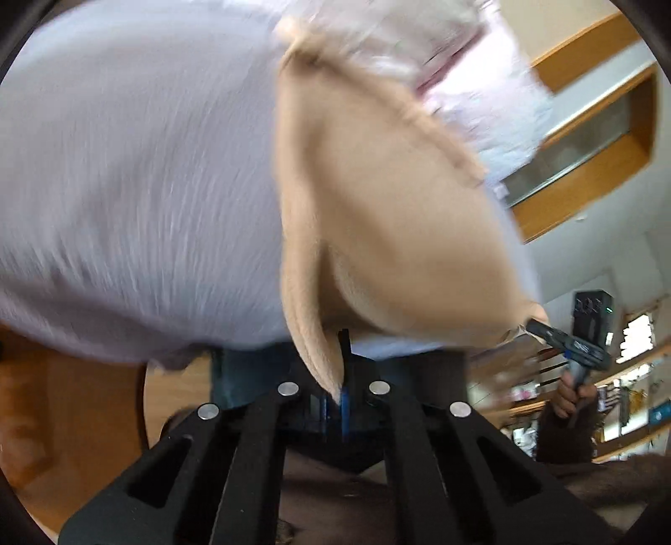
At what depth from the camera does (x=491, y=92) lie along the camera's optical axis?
1.339 feet

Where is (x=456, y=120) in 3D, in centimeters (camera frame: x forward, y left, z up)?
(49.4, -30.4, 38.9)

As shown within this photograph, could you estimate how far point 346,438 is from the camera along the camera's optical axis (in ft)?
0.220

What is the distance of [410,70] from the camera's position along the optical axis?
38.5cm

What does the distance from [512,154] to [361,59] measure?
0.504 meters

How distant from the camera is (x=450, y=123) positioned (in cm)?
50.2

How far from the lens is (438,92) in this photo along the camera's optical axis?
1.492 ft

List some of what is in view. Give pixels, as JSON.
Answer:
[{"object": "pale lilac sheet", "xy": [139, 189]}, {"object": "tan cloth", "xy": [390, 218]}]

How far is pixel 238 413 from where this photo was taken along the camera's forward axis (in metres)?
0.068

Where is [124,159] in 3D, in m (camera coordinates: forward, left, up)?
(0.081, 0.096, 0.056)

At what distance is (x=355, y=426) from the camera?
68 mm

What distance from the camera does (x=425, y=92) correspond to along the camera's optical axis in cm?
45.3
